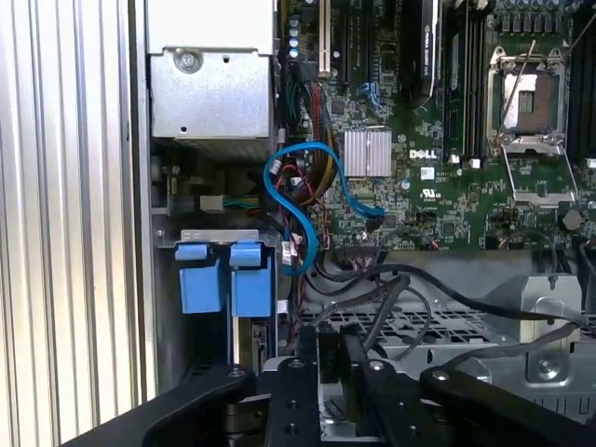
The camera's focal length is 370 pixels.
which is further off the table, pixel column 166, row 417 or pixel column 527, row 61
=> pixel column 166, row 417
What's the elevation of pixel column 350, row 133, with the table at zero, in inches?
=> roughly 0.9 in
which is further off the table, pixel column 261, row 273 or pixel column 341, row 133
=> pixel column 261, row 273
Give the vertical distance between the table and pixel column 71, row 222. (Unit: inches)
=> roughly 0.0 in
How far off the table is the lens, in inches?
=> roughly 14.5 in
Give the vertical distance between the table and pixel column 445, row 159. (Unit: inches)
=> roughly 0.7 in
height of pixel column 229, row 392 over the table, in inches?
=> roughly 10.7 in
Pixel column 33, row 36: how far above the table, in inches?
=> roughly 0.0 in
